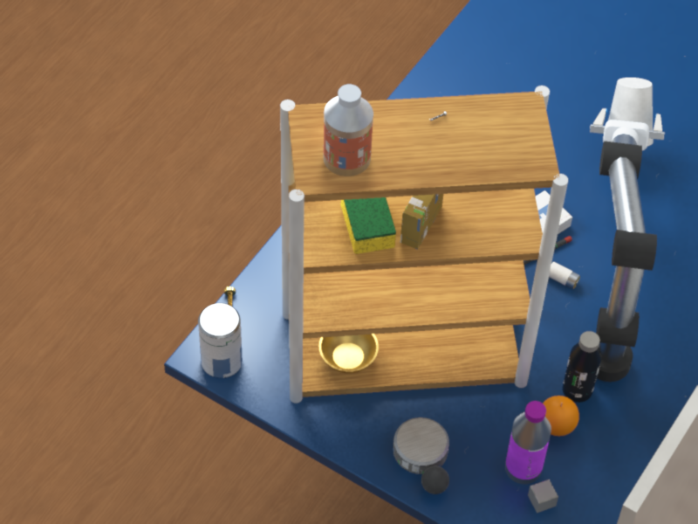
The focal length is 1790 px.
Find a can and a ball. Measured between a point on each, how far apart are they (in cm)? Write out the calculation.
Can: pixel (220, 340), depth ≈ 275.4 cm
Ball: pixel (434, 479), depth ≈ 270.4 cm
Offset across the image ≈ 38.9 cm
Depth offset = 275.4 − 270.4 = 5.0 cm
Straight-line distance = √(offset across the image² + depth offset²) = √(38.9² + 5.0²) = 39.2 cm
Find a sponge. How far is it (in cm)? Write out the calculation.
Pixel: (369, 224)
Opposite edges: (347, 227), (392, 219)
Span in pixels = √((392 − 347)² + (227 − 219)²) = 46 px
Physical span ≈ 6.5 cm
Depth = focal length × physical span / span in pixels = 1790 × 6.5 / 46 = 252.9 cm
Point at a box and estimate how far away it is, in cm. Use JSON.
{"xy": [419, 218], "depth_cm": 250.9}
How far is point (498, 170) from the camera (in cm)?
243.9
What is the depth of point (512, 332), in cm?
289.3
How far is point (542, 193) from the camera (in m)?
3.048
